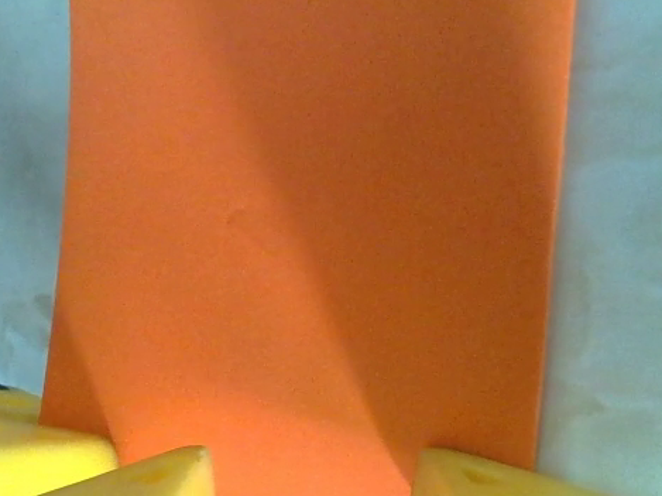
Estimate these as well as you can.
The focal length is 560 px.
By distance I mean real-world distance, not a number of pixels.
Input: What's the distance between point (527, 223) and point (589, 325)?
Output: 1.6 cm
Input: What's the distance between point (490, 140) and point (538, 402)?
a) 0.9 cm
b) 1.8 cm
c) 3.8 cm
d) 7.8 cm
Output: c)
Input: What's the distance between point (569, 55) and point (477, 92)?
Output: 1.2 cm
Input: Which one is more in the foreground, point (290, 483) or point (490, 140)?
a) point (290, 483)
b) point (490, 140)
Output: b)
Input: what depth is point (589, 325) at
a) 3.6 cm
b) 7.4 cm
Output: b)
